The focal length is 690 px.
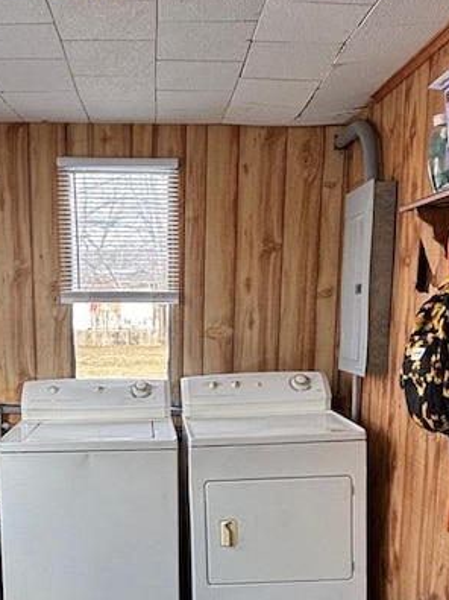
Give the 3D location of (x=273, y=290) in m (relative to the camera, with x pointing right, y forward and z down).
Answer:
(0.23, 3.33, -0.03)

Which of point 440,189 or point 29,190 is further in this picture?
point 29,190

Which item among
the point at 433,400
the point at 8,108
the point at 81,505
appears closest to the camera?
the point at 433,400

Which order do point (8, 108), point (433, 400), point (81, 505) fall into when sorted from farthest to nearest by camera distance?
point (8, 108) → point (81, 505) → point (433, 400)

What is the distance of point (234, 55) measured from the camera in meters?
2.43

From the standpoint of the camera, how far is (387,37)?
2334 mm

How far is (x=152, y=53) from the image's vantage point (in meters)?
2.39

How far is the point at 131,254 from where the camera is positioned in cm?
327

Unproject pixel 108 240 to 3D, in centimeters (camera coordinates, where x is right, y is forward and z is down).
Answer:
(-55, 325, -26)

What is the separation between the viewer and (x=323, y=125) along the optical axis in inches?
131

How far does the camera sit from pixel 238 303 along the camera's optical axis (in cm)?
332

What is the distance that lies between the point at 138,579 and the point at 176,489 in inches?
14.8

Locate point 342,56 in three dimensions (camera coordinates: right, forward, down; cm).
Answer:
(38, 248, -79)

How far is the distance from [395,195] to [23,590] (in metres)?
2.08

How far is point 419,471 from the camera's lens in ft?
7.86

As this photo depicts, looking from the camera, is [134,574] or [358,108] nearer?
[134,574]

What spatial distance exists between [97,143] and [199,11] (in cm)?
129

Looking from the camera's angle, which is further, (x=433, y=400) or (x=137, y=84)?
(x=137, y=84)

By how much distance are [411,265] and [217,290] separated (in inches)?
39.6

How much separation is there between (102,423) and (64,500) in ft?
1.64

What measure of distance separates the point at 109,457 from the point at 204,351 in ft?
3.01

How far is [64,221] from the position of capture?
3.23 metres

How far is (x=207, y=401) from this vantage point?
119 inches
